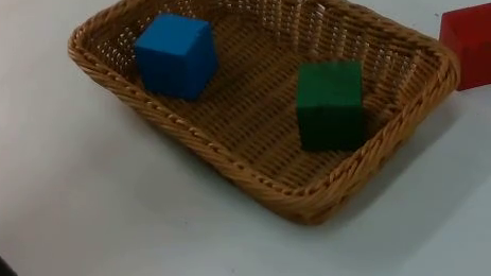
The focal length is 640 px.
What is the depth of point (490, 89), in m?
0.557
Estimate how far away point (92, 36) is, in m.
0.556
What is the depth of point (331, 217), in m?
0.477
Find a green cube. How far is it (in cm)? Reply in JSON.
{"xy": [330, 104], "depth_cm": 46.9}
